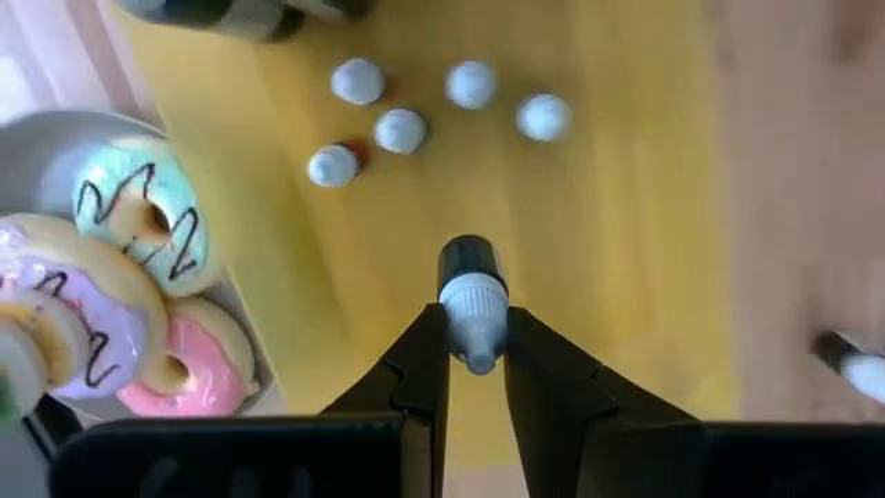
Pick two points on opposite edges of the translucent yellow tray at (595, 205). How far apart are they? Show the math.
Real size ≈ 24.5 cm
Edge pixels: (203, 208), (719, 208)
Apparent size = 719 - 203 = 516 px
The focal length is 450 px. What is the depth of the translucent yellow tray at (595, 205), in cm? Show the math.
Depth = focal length * real size / apparent size = 450 * 24.5 / 516 = 21.4 cm
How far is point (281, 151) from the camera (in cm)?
22.7
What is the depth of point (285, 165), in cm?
22.9
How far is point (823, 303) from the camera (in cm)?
22.2
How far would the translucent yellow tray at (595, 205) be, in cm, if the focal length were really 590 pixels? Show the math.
Depth = focal length * real size / apparent size = 590 * 24.5 / 516 = 28.0 cm
